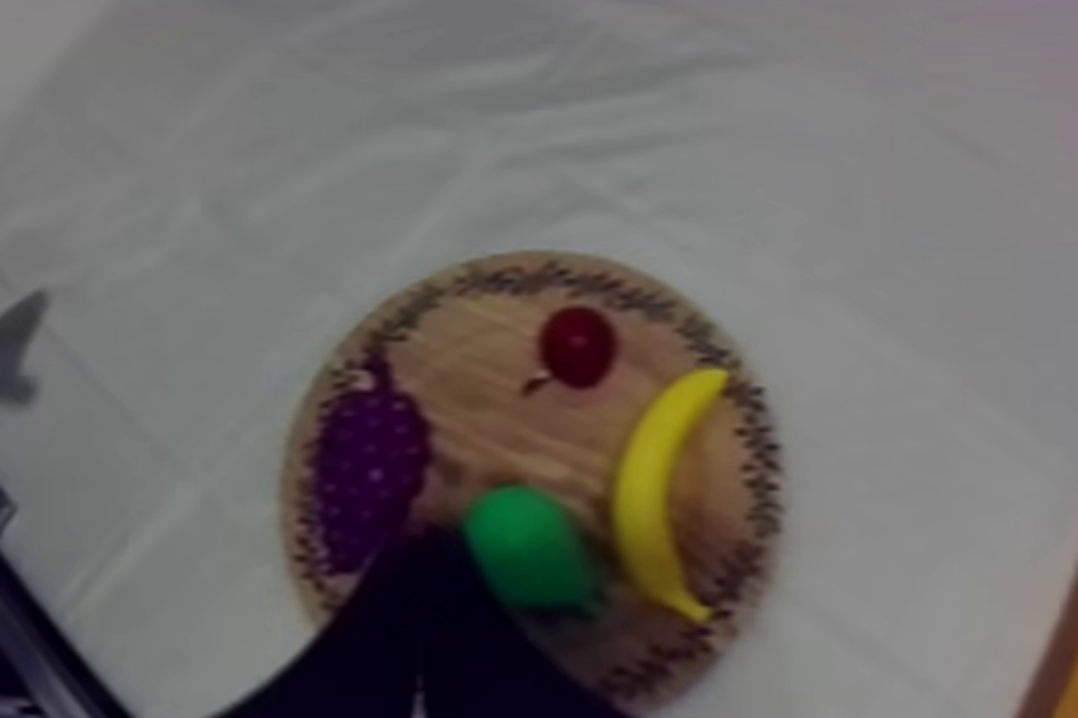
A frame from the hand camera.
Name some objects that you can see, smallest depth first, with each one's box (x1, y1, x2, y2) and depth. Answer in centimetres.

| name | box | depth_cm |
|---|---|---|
| green toy fruit | [463, 486, 598, 608] | 41.2 |
| yellow object | [613, 369, 727, 623] | 42.6 |
| purple grape bunch | [312, 355, 430, 575] | 46.5 |
| red cherry | [538, 307, 617, 388] | 47.4 |
| round wooden board | [280, 251, 783, 706] | 52.8 |

